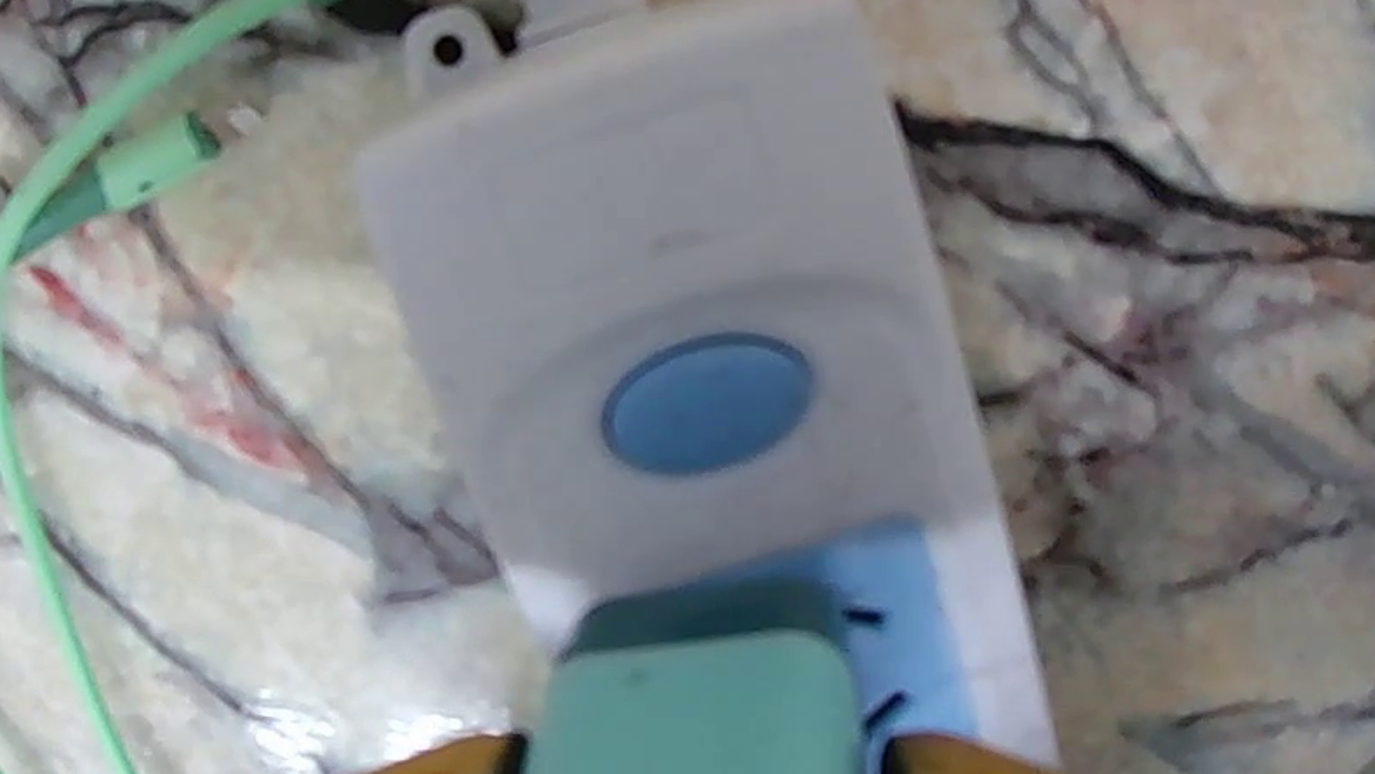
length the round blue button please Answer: 20 millimeters
